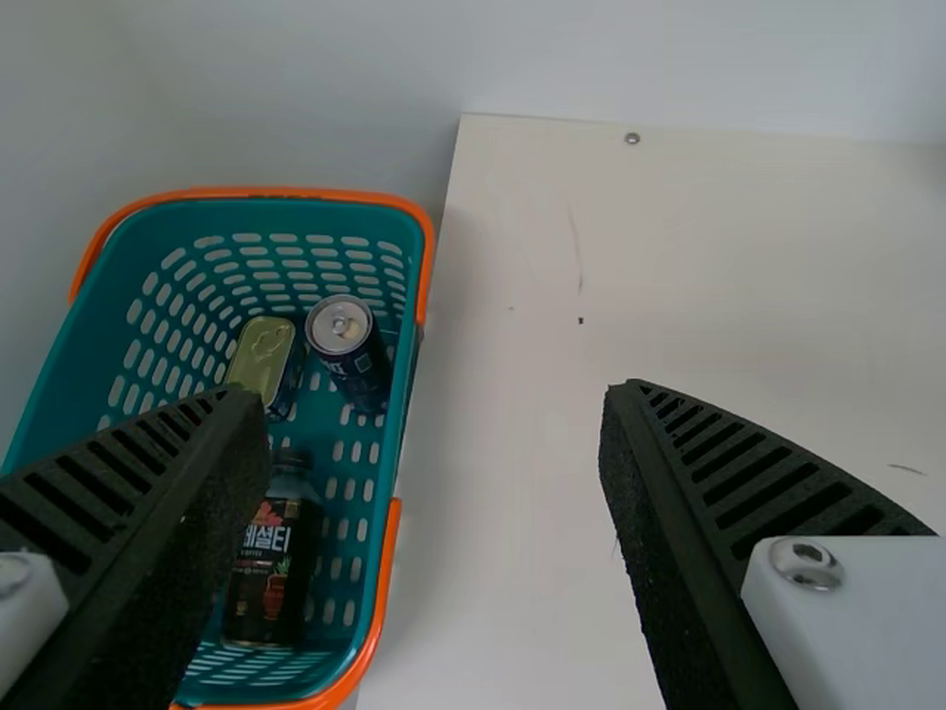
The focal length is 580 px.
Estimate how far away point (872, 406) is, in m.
0.435
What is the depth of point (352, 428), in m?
0.589
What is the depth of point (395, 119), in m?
0.595
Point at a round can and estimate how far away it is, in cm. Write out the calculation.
Pixel: (343, 333)
Edges: (326, 371), (380, 339)
Size in the image = √((380 − 326)² + (371 − 339)²) = 63 px
Physical size ≈ 5.1 cm
Depth = focal length × physical size ÷ size in the image = 580 × 5.1 ÷ 63 = 47.0 cm
